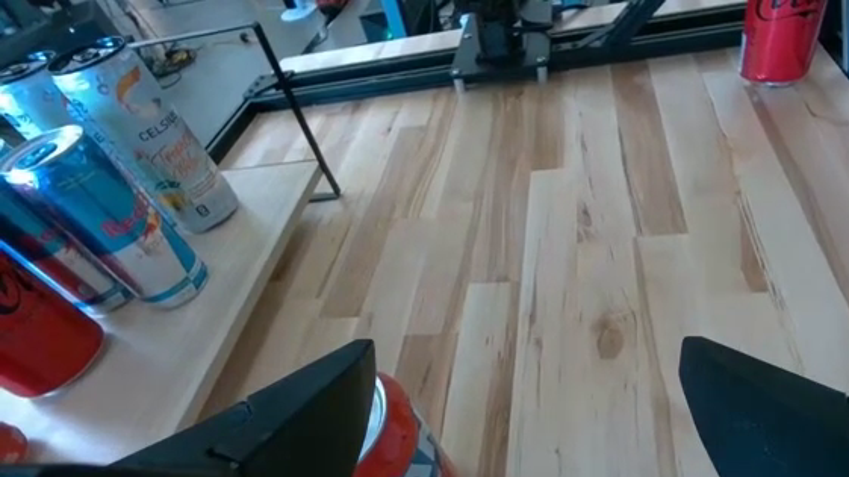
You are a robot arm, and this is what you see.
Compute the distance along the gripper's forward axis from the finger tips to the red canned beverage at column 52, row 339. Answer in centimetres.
20.0cm.

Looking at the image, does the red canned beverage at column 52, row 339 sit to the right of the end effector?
No.

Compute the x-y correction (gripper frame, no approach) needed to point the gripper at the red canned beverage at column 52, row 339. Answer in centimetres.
Left: 30.8cm, down: 9.8cm.

